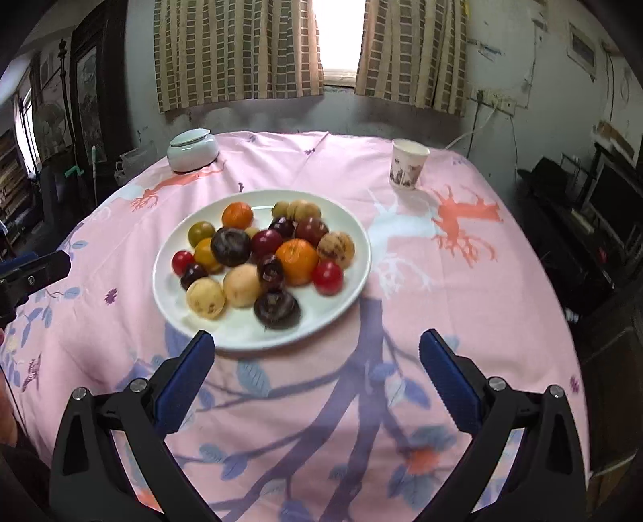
From the camera's perspective, is 'to the right of the small yellow-brown fruit near (336,247)' a wrong description of where the dark red fruit near (184,258) is? Answer: Yes
Which side of the paper cup is the midpoint between the paper cup and the dark red fruit near (184,258), right or left? Answer: Left
Starting a slow downward pan at the top of the picture, which would a viewer see before the other: the small yellow-brown fruit near (336,247) or the paper cup? Answer: The paper cup
Suppose a lens blur is added that grows stronger with distance from the camera. Which of the dark red fruit near (184,258) or the paper cup would be less blurred? Answer: The dark red fruit
